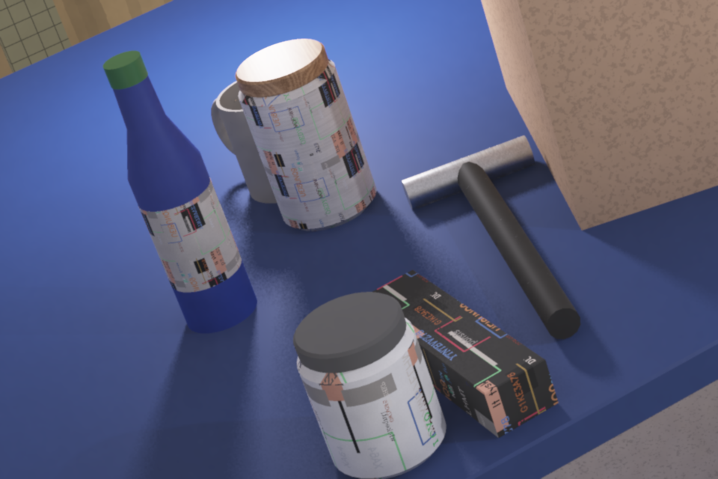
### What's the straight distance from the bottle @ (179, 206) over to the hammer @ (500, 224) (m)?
approx. 0.25 meters

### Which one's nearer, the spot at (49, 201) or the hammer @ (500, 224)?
the hammer @ (500, 224)

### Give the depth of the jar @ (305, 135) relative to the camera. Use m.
approx. 1.46 meters

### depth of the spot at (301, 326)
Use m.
approx. 1.17 meters

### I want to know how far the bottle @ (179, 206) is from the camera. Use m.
approx. 1.35 meters

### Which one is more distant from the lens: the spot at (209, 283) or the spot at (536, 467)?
the spot at (209, 283)

